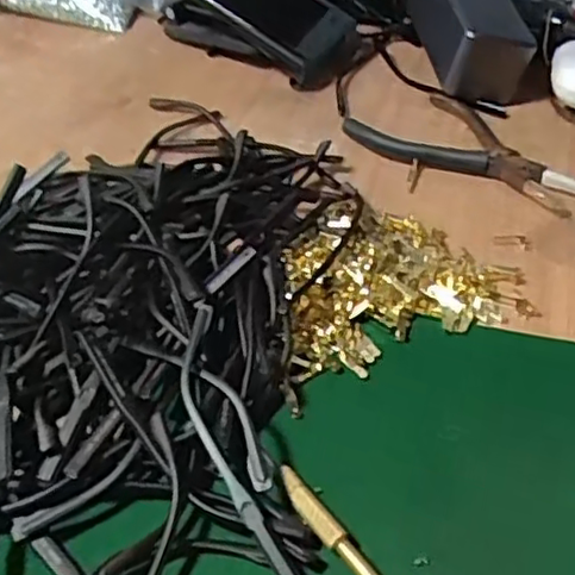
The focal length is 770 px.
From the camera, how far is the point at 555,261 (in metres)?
0.411

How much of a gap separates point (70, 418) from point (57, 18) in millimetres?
450

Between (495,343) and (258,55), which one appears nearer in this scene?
(495,343)

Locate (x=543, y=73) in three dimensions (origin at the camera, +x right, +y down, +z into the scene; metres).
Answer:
(0.186, -0.156, 0.551)

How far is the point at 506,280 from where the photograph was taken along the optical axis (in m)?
0.396

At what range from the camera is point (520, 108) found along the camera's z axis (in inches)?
20.64

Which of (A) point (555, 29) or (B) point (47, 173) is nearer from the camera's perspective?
(B) point (47, 173)

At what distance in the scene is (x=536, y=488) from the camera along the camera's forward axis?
314 millimetres

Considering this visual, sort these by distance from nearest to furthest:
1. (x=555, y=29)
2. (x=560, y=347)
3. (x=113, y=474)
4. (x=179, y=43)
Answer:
(x=113, y=474) → (x=560, y=347) → (x=555, y=29) → (x=179, y=43)

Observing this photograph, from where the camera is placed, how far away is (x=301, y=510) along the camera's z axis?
0.302m

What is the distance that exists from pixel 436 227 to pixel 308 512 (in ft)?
0.633

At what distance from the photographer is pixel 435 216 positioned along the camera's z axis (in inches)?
17.20

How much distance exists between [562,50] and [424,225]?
0.203m

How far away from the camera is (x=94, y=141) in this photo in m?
0.530

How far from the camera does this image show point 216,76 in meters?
0.598

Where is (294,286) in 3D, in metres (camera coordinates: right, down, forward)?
(0.004, -0.001, 0.389)

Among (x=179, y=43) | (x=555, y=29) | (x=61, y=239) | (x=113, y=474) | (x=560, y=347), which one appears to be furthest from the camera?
(x=179, y=43)

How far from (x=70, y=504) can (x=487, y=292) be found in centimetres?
21.9

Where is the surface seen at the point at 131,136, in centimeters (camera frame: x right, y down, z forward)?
(-10.4, -10.1, 52.1)

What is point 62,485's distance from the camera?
30.6cm

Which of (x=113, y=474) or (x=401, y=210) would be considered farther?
(x=401, y=210)

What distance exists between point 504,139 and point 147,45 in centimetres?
31.2

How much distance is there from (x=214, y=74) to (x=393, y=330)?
0.311 meters
